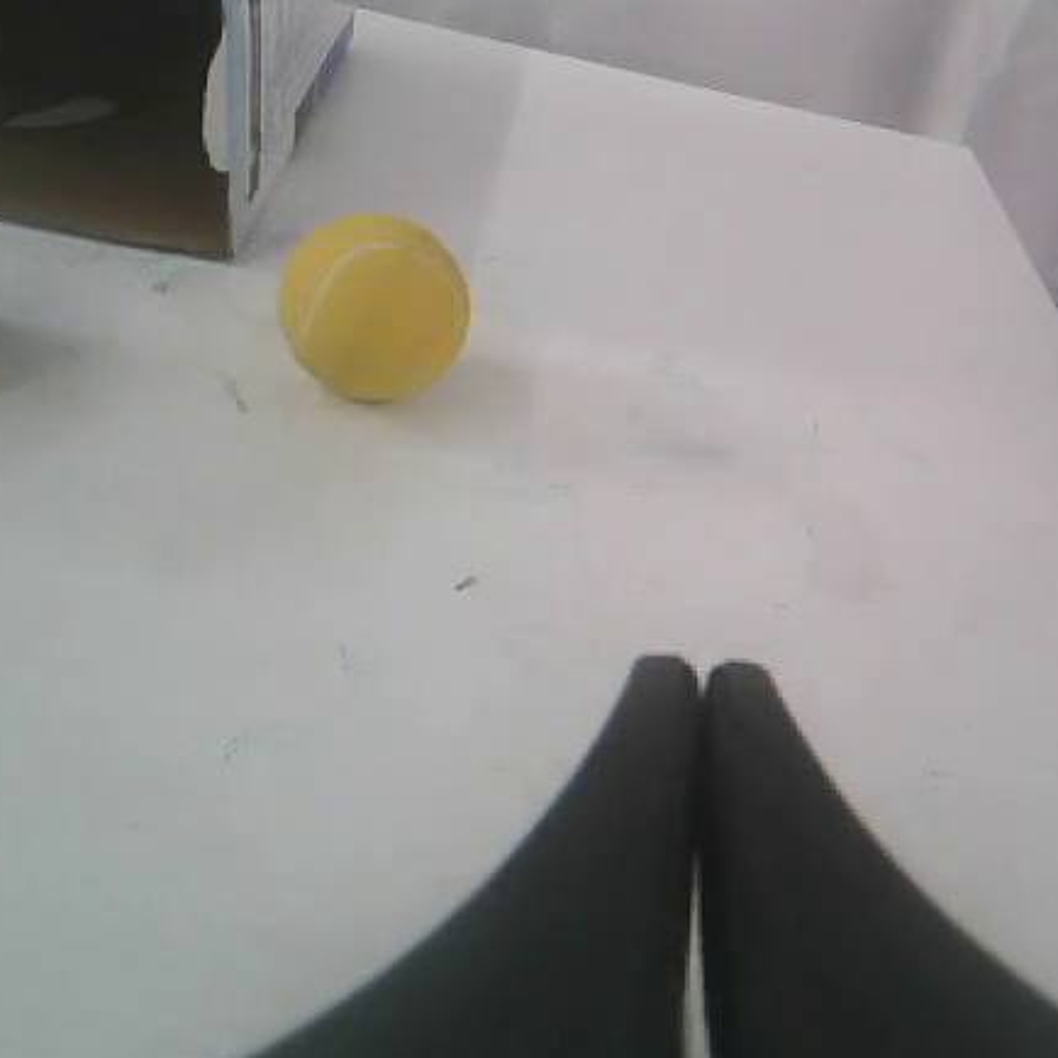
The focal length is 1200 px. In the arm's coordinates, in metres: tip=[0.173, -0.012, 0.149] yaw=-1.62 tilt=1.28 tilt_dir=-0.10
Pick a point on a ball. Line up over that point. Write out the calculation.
Ball: at (376, 301)
Spot straight below the gripper: below the picture
Error right in the picture ≈ -0.080 m
Error up in the picture ≈ 0.247 m
Picture right, in the arm's axes = (cos(yaw), sin(yaw)) = (cos(-1.62), sin(-1.62)) = (-0.049, -0.999)
Picture up, in the arm's axes = (-sin(yaw), cos(yaw)) = (0.999, -0.049)
Move = error right * picture right + error up * picture up = -0.080 * (-0.049, -0.999) + 0.247 * (0.999, -0.049) = (0.251, 0.068) m
Goal = tip + move = (0.173, -0.012) + (0.251, 0.068) = (0.424, 0.056) m
Distance to move = sqrt(0.251^2 + 0.068^2) = 0.260 m
Lined up to begin with (within 0.02 m)? 0.260 >= 0.02, so no
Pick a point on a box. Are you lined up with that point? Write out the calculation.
Box: at (132, 54)
Spot straight below the gripper: below the picture
Error right in the picture ≈ -0.174 m
Error up in the picture ≈ 0.317 m
Picture right, in the arm's axes = (cos(yaw), sin(yaw)) = (cos(-1.62), sin(-1.62)) = (-0.049, -0.999)
Picture up, in the arm's axes = (-sin(yaw), cos(yaw)) = (0.999, -0.049)
Move = error right * picture right + error up * picture up = -0.174 * (-0.049, -0.999) + 0.317 * (0.999, -0.049) = (0.325, 0.158) m
Goal = tip + move = (0.173, -0.012) + (0.325, 0.158) = (0.498, 0.146) m
Distance to move = sqrt(0.325^2 + 0.158^2) = 0.361 m
Lined up (within 0.02 m)? 0.361 >= 0.02, so no
